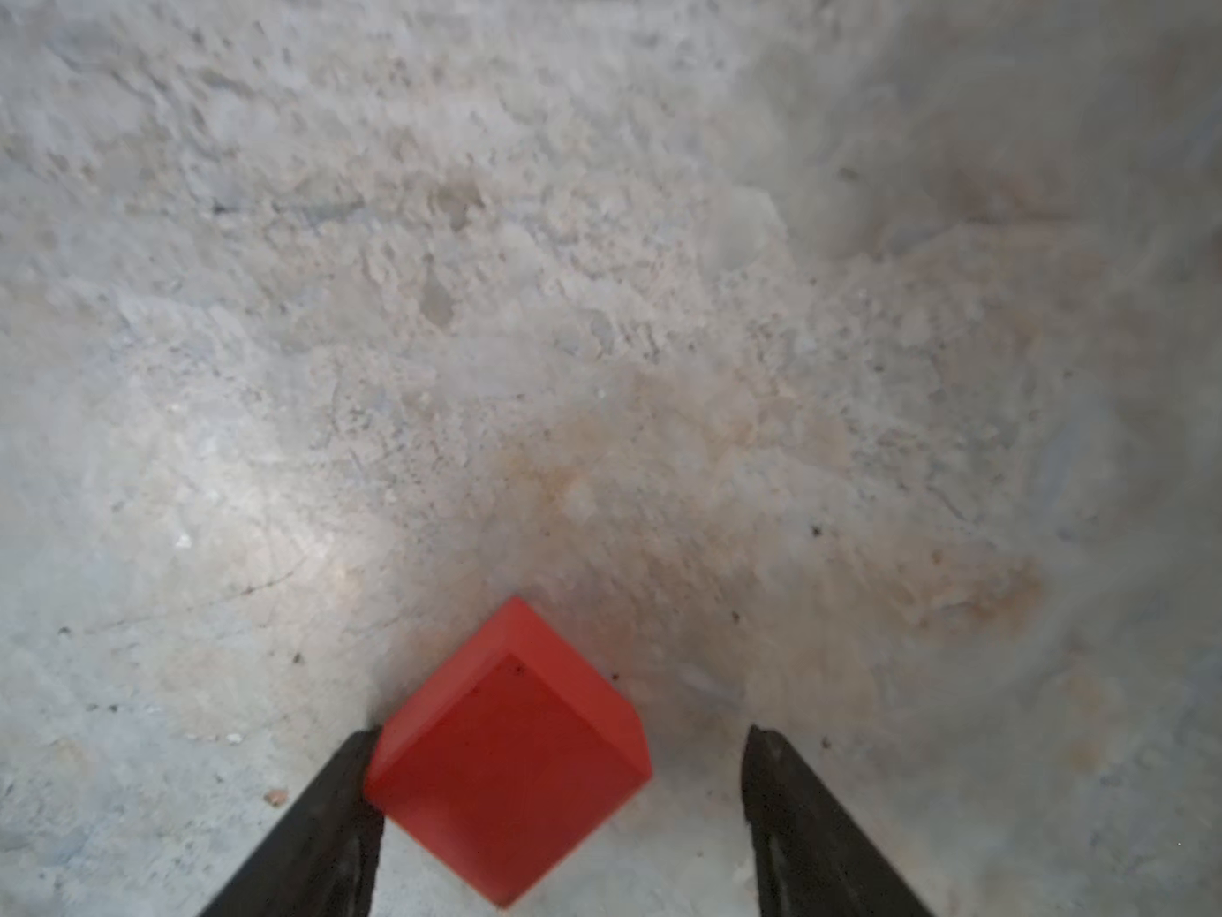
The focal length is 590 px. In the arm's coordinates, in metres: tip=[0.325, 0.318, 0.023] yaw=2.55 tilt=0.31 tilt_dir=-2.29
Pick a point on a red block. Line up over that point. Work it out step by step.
Red block: at (511, 756)
Going straight down, the gripper lands at: (552, 770)
Error right in the picture ≈ -0.006 m
Error up in the picture ≈ 0.009 m
Picture right, in the arm's axes = (cos(yaw), sin(yaw)) = (cos(2.55), sin(2.55)) = (-0.830, 0.558)
Picture up, in the arm's axes = (-sin(yaw), cos(yaw)) = (-0.558, -0.830)
Move = error right × picture right + error up × picture up = -0.006 × (-0.830, 0.558) + 0.009 × (-0.558, -0.830) = (0.000, -0.011) m
New position = tip + move = (0.325, 0.318) + (0.000, -0.011) = (0.325, 0.307) m
Distance to move = √(0.000² + (-0.011)²) = 0.011 m
Lined up before moving (within 0.02 m)? 0.011 < 0.02, so yes
